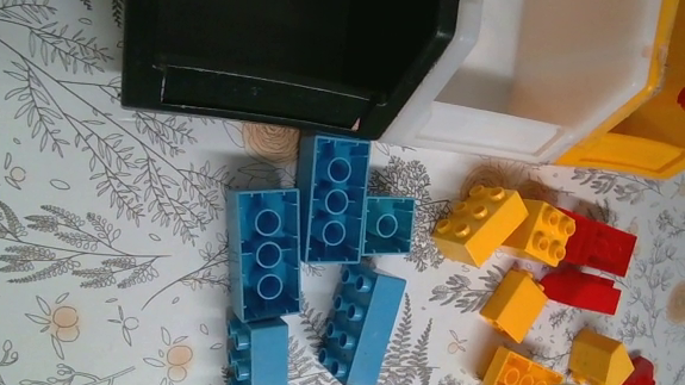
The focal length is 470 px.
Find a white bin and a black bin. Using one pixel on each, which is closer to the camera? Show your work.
White bin: pixel (542, 60), depth ≈ 27.5 cm
Black bin: pixel (280, 24), depth ≈ 23.0 cm
Compare the depths: 23.0 < 27.5
Answer: black bin
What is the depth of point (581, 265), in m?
0.320
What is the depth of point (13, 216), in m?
0.201
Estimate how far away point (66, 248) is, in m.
0.211
